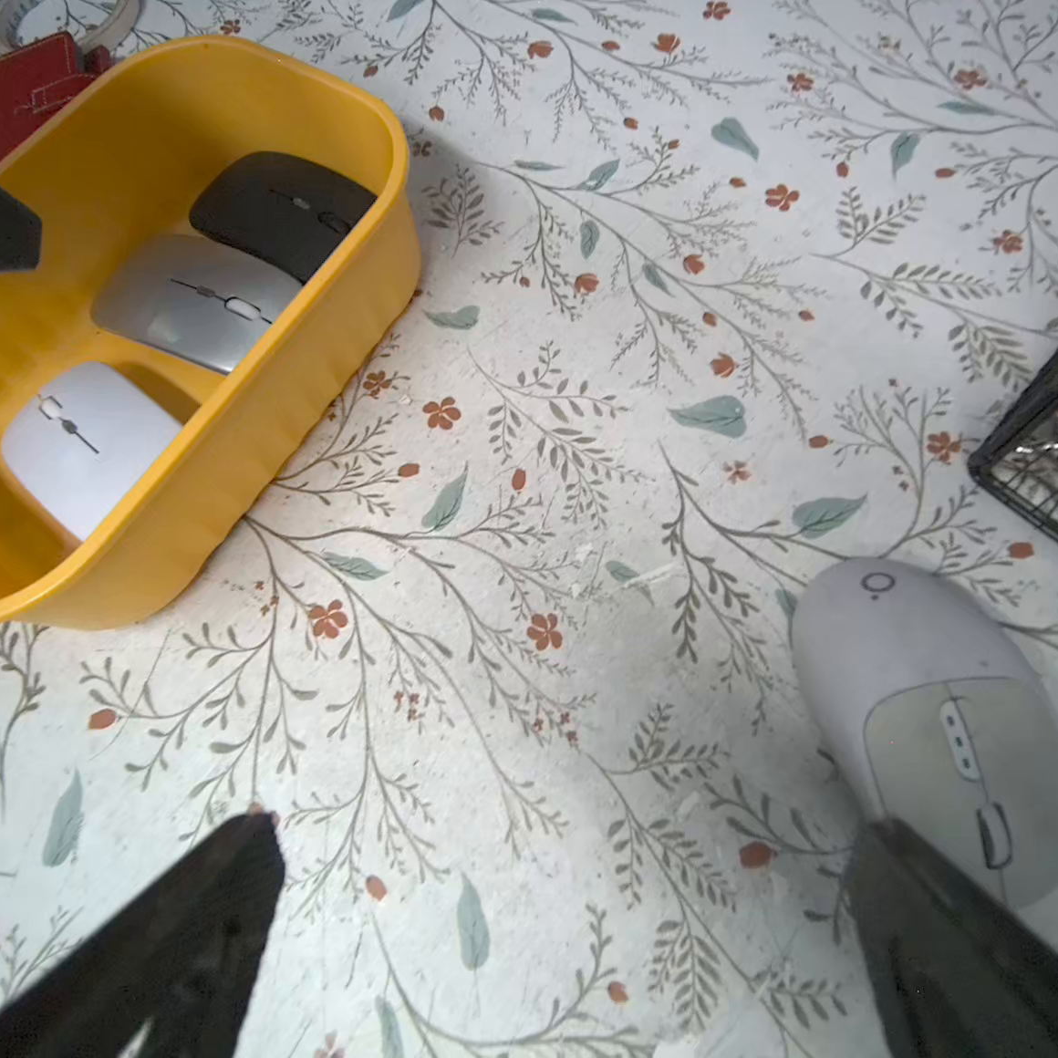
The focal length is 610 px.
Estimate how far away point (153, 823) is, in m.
0.222
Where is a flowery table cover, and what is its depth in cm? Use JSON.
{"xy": [782, 197], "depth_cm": 31.1}
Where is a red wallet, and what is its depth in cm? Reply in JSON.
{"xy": [27, 83], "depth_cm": 34.8}
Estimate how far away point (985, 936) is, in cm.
7.2
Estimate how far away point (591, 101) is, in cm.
34.4
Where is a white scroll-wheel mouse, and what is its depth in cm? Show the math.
Location: (921, 687)
Opposite edges: (849, 783), (1034, 675)
Apparent size = sqrt((1034 - 849)**2 + (783 - 675)**2) = 214 px
Actual size ~ 6.4 cm
Depth = focal length * actual size / apparent size = 610 * 6.4 / 214 = 18.2 cm
